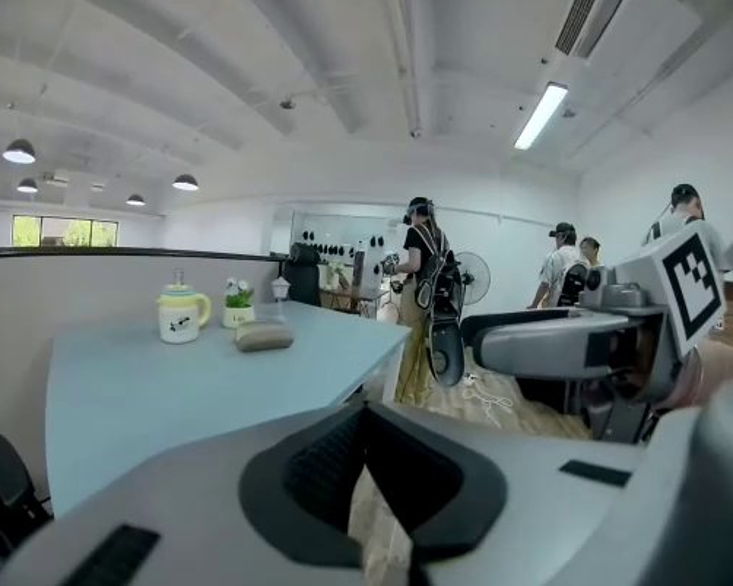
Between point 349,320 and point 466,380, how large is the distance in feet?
5.44

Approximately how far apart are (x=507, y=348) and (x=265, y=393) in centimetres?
43.2

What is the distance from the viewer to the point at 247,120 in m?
3.10

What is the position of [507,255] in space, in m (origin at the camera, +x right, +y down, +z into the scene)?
(2.225, -0.597, 3.128)

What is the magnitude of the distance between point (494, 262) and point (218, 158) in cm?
631.9

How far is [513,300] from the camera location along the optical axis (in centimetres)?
312.6

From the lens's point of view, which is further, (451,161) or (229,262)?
(451,161)

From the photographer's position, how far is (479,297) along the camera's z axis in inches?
123.12

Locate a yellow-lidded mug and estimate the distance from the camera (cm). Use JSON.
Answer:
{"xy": [183, 314], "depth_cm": 50.3}

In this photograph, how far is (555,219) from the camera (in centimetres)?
286.4

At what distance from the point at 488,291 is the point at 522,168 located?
214.4cm

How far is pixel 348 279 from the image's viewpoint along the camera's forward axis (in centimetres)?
287.9

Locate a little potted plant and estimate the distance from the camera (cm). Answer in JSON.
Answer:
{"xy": [240, 301], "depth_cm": 71.8}

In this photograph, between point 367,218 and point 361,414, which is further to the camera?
point 367,218

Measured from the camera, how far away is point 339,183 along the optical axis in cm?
368.8

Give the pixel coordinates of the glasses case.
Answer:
[263, 338]

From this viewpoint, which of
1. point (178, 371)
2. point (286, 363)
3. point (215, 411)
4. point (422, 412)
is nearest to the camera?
point (422, 412)

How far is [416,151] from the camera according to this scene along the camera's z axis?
3.33 meters

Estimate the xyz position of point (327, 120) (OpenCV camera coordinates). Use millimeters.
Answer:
(-661, -3034, 3247)

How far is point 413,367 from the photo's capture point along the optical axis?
1518 mm

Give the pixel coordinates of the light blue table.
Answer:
(155, 386)
